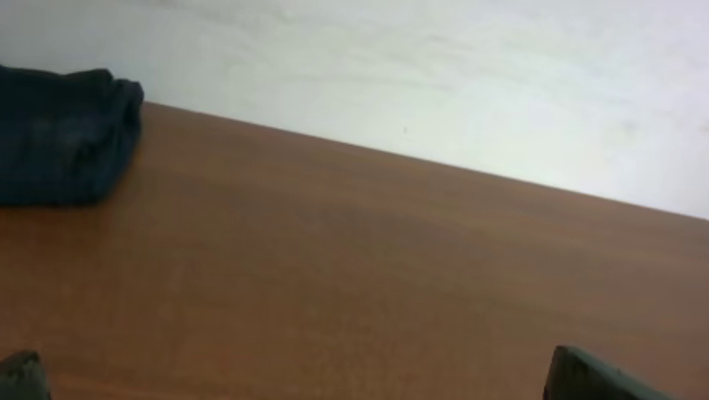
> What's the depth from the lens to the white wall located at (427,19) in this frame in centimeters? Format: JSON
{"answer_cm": 57.7}
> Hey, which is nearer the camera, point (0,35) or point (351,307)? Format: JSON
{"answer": "point (351,307)"}
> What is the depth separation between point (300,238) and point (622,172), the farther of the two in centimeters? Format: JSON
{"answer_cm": 24.7}
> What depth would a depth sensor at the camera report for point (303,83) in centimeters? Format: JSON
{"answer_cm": 60.1}
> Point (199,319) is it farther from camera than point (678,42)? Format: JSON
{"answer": false}
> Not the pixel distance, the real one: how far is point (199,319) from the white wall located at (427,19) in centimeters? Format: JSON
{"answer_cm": 41.3}
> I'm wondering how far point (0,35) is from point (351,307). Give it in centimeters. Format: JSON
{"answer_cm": 50.6}
